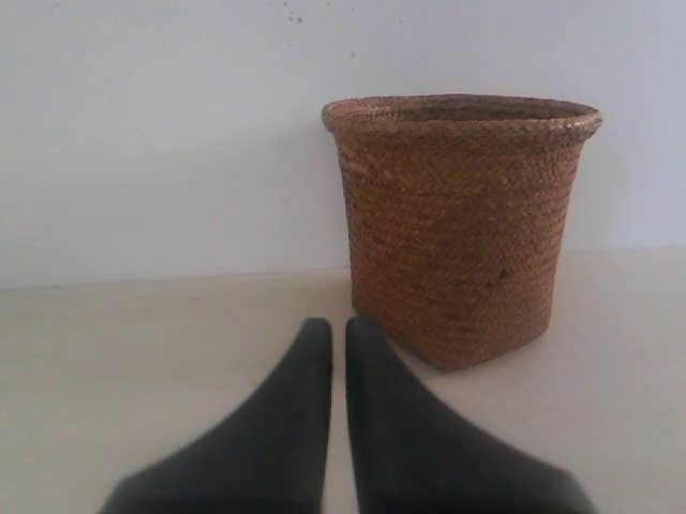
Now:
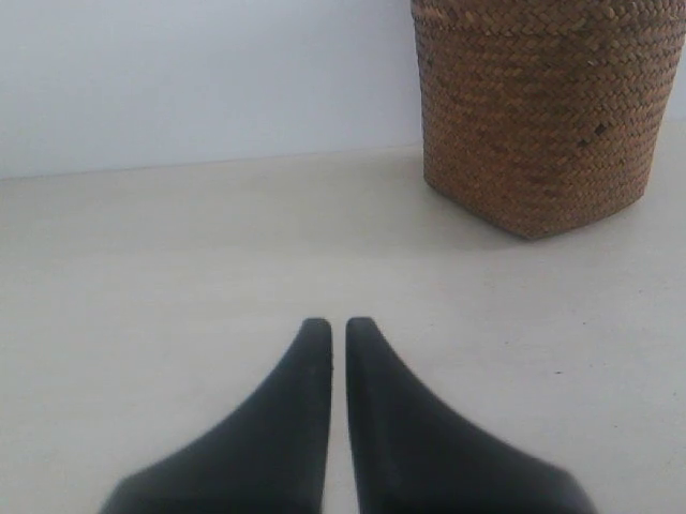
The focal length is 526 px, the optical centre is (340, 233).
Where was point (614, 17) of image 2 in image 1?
[507, 184]
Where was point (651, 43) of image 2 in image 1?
[540, 204]
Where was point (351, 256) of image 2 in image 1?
hidden
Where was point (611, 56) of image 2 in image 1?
[507, 214]
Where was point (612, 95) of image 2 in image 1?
[511, 246]
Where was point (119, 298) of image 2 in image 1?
[29, 438]
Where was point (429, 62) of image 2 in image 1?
[354, 205]
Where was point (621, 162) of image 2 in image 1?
[524, 301]
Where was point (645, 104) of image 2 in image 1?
[540, 252]
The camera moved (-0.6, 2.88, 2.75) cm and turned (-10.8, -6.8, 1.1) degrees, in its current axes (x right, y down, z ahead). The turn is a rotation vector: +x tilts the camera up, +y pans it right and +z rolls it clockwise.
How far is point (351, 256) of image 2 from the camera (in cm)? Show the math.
In image 1: hidden, so can't triangulate
Depth by eye: about 48.7 cm
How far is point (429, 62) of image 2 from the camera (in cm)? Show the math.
In image 1: (354, 205)
Lens distortion: small
Corrected for the turn = (354, 205) rotated by (10.8, 6.8, -1.1) degrees = (417, 102)
Shift in y = 102 - 62 = 40 px
Pixels from centre = 102 - 233 = -131 px
Depth = (focal length * move down - pixels from centre * move ahead) / shift = (526 * 2.88 - (-131) * 2.75) / 40 = (1514.88 - (-360.25)) / 40 = 1875.13 / 40 = 46.9 cm
